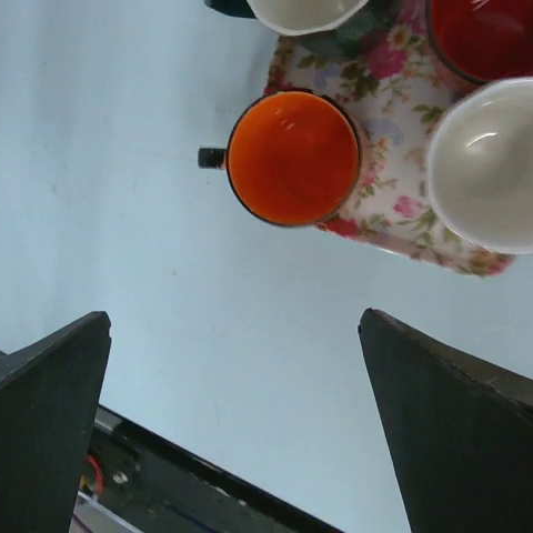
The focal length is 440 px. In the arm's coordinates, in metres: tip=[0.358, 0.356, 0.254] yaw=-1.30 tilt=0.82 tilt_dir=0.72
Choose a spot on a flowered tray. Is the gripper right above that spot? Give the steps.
Flowered tray: at (390, 88)
Spot straight below the gripper: (358, 246)
Gap right in the image ≈ 0.022 m
Gap up in the image ≈ 0.120 m
Image right, in the arm's axes = (cos(yaw), sin(yaw)) = (cos(-1.30), sin(-1.30)) = (0.267, -0.964)
Image up, in the arm's axes = (-sin(yaw), cos(yaw)) = (0.964, 0.267)
Move = gap right · image right + gap up · image up = 0.022 · (0.267, -0.964) + 0.120 · (0.964, 0.267) = (0.122, 0.011) m
Goal = tip + move = (0.358, 0.356) + (0.122, 0.011) = (0.480, 0.367) m
Distance to move = √(0.122² + 0.011²) = 0.122 m
Lined up (within 0.02 m)? 0.122 ≥ 0.02, so no
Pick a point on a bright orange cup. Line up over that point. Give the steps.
Bright orange cup: at (295, 156)
Spot straight below the gripper: (358, 246)
Gap right in the image ≈ -0.046 m
Gap up in the image ≈ 0.073 m
Image right, in the arm's axes = (cos(yaw), sin(yaw)) = (cos(-1.30), sin(-1.30)) = (0.267, -0.964)
Image up, in the arm's axes = (-sin(yaw), cos(yaw)) = (0.964, 0.267)
Move = gap right · image right + gap up · image up = -0.046 · (0.267, -0.964) + 0.073 · (0.964, 0.267) = (0.058, 0.064) m
Goal = tip + move = (0.358, 0.356) + (0.058, 0.064) = (0.416, 0.420) m
Distance to move = √(0.058² + 0.064²) = 0.086 m
Already lined up (within 0.02 m)? 0.086 ≥ 0.02, so no
